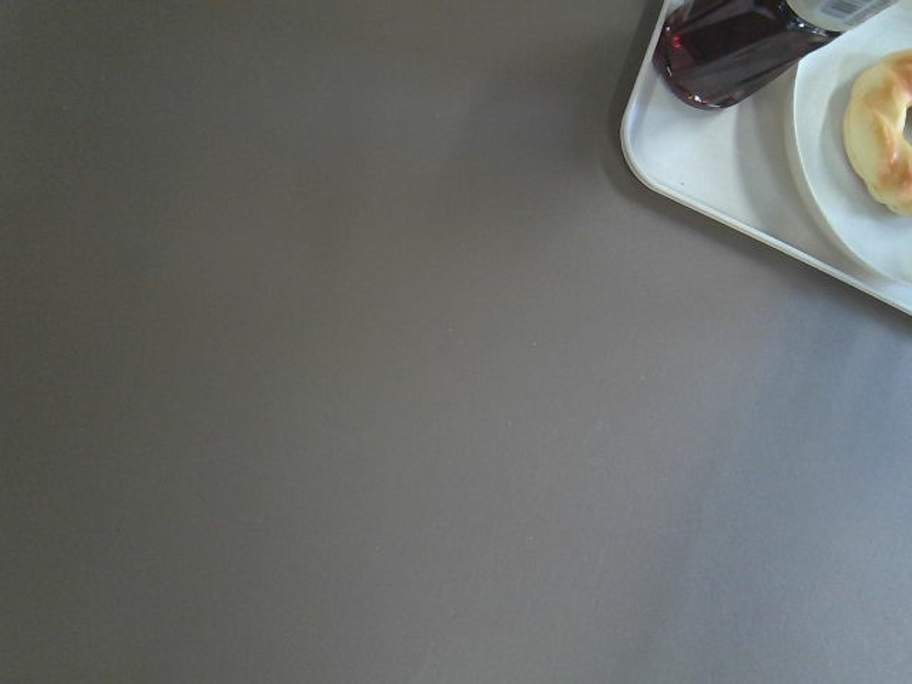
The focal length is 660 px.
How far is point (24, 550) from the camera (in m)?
0.309
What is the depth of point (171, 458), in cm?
32.5
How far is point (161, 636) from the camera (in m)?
0.321
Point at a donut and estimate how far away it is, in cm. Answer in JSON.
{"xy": [878, 150], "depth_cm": 40.2}
